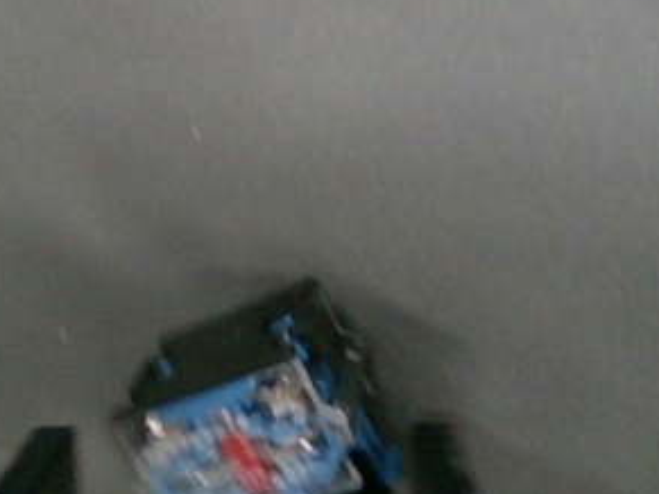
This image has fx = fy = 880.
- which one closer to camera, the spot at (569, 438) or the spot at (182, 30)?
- The spot at (182, 30)
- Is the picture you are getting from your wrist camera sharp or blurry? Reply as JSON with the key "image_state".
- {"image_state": "blurry"}
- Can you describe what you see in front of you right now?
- I see a plain grey surface with a single blocky object near the bottom of the view. The object is black and blue with a patch of red and some pale, shiny bits, but it is too blurry to say exactly what it is. Dark shapes at the bottom edge on either side of it look like the tips of my gripper.
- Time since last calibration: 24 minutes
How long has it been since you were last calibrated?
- 24 minutes
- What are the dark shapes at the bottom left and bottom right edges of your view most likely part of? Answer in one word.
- Gripper
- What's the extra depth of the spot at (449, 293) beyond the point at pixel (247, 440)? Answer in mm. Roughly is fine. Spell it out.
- Twenty-four millimetres
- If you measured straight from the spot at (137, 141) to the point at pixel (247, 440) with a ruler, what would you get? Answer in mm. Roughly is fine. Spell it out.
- Fifty-three millimetres
